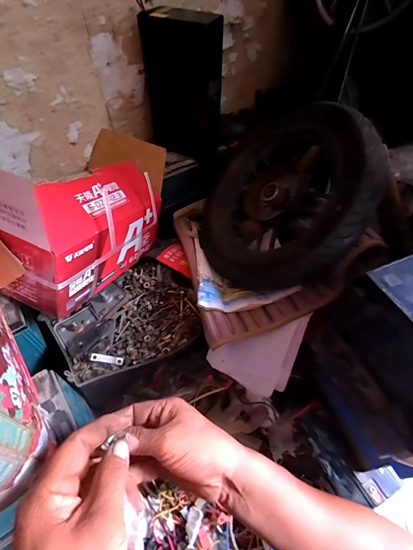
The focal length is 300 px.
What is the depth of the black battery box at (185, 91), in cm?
64.8
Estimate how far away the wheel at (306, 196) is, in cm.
55.8
